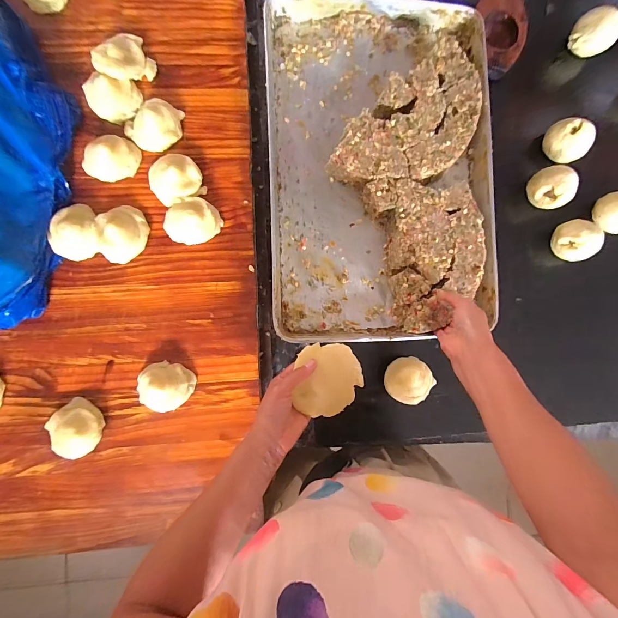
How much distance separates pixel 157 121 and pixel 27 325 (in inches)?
15.21

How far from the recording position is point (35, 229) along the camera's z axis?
470 mm

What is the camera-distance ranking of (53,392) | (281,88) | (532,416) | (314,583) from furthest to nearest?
(281,88) → (53,392) → (532,416) → (314,583)

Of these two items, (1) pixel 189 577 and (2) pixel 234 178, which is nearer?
(1) pixel 189 577

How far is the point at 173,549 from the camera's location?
0.334 m

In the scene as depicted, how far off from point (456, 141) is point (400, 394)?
0.457 m

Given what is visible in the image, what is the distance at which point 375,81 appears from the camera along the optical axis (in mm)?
586

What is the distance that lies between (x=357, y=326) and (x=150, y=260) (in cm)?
37.4

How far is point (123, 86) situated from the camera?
1.656ft

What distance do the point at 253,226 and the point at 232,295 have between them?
126 millimetres

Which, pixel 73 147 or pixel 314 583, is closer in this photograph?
pixel 314 583

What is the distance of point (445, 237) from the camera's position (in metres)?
0.532

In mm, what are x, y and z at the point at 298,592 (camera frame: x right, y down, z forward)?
(-7, 207, 224)

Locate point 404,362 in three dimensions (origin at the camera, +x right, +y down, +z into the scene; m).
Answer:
(0.171, 0.096, 0.549)

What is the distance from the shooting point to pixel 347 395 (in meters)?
0.431

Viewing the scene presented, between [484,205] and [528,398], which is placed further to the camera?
[484,205]

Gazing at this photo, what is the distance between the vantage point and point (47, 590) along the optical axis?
3.860ft

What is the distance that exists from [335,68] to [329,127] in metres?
0.105

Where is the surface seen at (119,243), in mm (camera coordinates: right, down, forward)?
(-302, -105, 488)

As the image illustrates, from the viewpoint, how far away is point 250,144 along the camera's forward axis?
546 mm

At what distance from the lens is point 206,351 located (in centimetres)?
51.4

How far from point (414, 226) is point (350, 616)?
0.499 meters

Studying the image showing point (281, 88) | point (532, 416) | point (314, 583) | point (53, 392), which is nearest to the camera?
point (314, 583)
